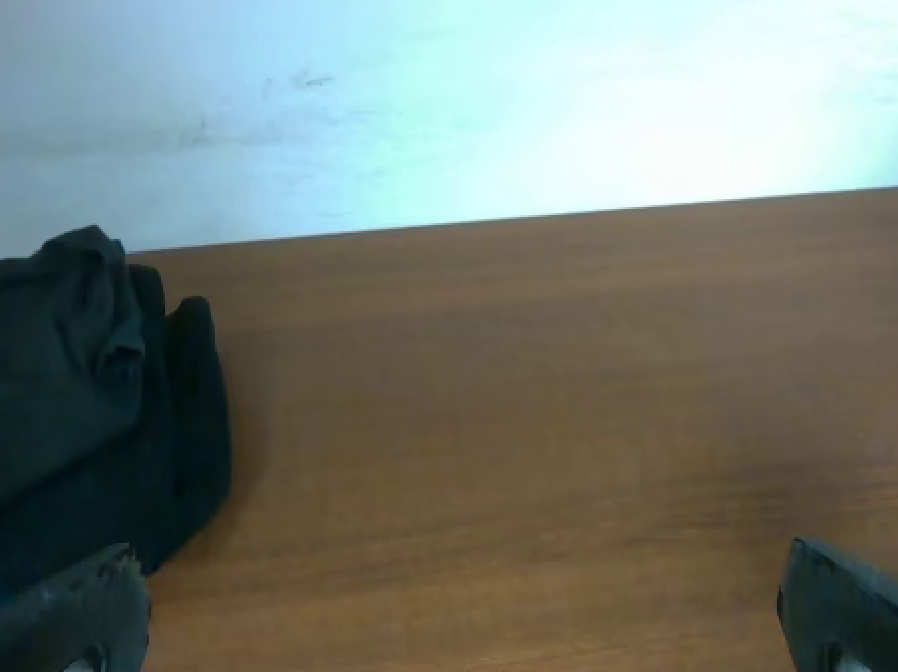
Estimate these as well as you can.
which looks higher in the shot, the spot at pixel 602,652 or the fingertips the fingertips
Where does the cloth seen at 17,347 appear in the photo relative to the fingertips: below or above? above
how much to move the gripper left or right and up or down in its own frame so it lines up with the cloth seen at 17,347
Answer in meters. left by 0.295 / down by 0.114
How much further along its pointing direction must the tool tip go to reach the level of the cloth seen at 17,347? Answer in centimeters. 30.6
